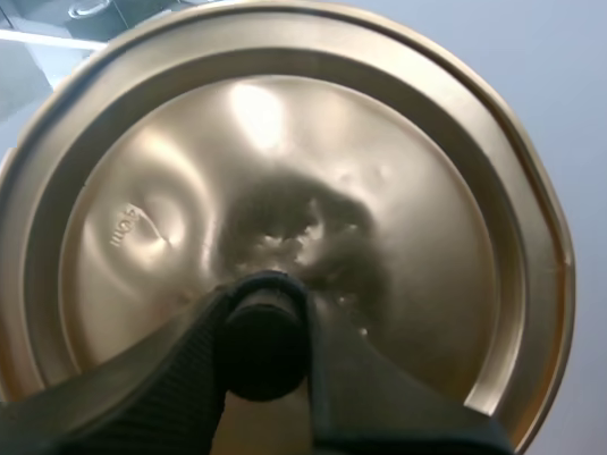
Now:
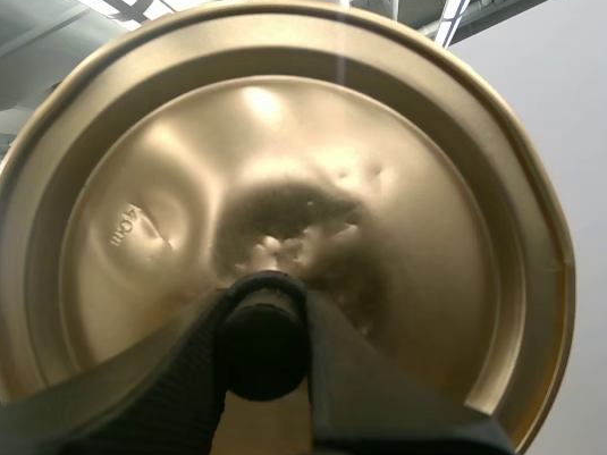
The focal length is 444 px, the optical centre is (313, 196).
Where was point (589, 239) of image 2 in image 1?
[540, 71]
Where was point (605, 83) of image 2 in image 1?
out of view
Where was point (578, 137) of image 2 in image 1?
out of view
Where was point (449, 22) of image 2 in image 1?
out of view
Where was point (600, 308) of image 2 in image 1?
[547, 143]
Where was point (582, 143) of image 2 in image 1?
out of view
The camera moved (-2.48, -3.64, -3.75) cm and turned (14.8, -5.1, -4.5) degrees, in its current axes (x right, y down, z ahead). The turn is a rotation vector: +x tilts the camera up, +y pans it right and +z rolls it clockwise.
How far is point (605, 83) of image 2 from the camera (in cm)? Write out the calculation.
Same point in image 1: out of view, so can't triangulate
Estimated depth ~ 43.1 cm
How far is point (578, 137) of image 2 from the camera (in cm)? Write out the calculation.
Same point in image 1: out of view, so can't triangulate
Estimated depth ~ 43.8 cm
